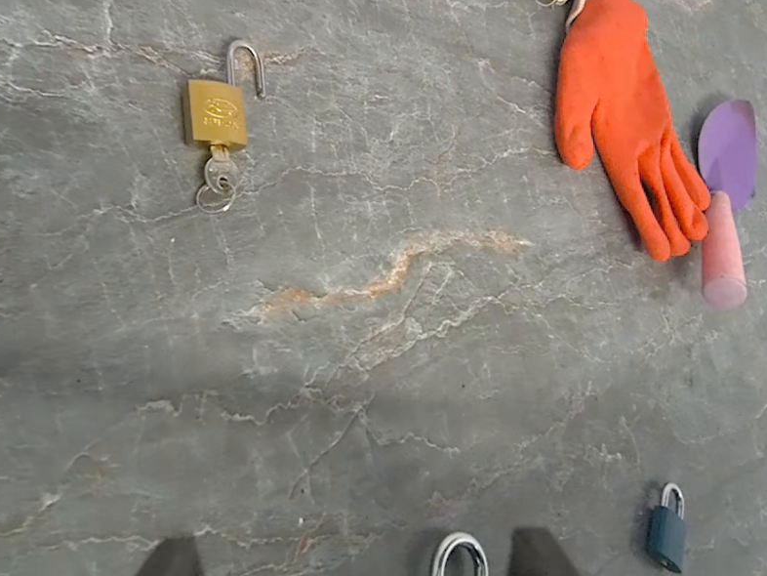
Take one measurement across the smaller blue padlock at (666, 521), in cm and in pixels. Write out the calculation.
Real span ≈ 4.7 cm
Opposite edges: (662, 568), (671, 482)
Apparent span = √((671 − 662)² + (568 − 482)²) = 86 px
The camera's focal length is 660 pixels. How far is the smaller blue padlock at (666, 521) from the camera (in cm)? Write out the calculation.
Depth = focal length × real span ÷ apparent span = 660 × 4.7 ÷ 86 = 36.1 cm
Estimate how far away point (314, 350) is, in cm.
27.6
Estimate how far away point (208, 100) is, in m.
0.27
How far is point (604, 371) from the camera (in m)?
0.38
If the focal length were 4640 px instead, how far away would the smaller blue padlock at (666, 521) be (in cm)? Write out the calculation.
Depth = focal length × real span ÷ apparent span = 4640 × 4.7 ÷ 86 = 253.6 cm
